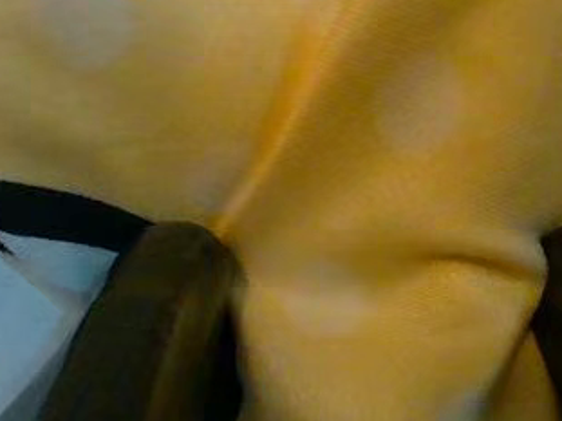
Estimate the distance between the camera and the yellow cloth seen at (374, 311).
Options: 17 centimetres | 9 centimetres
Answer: 9 centimetres
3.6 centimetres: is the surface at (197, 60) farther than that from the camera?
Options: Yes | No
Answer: Yes
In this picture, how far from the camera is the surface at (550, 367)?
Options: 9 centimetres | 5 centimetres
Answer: 9 centimetres
